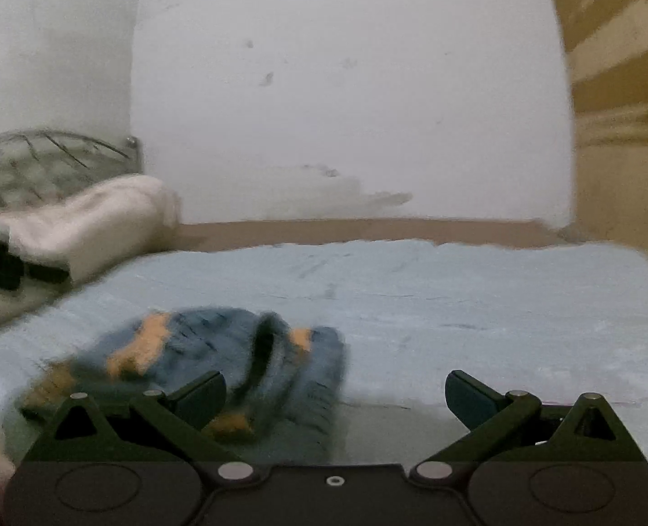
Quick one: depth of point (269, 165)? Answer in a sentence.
In camera coordinates, point (269, 165) has a depth of 1.59 metres.
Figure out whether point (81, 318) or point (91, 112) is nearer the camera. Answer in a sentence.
Of point (91, 112) and point (81, 318), nearest the camera position is point (81, 318).
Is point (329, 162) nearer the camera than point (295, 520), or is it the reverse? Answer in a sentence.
Point (329, 162) and point (295, 520) differ in depth, and the closer of them is point (295, 520).
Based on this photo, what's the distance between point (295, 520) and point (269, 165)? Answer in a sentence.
Point (295, 520) and point (269, 165) are 1.65 metres apart.
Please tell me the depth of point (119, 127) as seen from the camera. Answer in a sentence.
Seen from the camera, point (119, 127) lies at a depth of 1.67 metres.
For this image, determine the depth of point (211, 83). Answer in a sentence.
The distance from the camera to point (211, 83) is 1.55 metres.
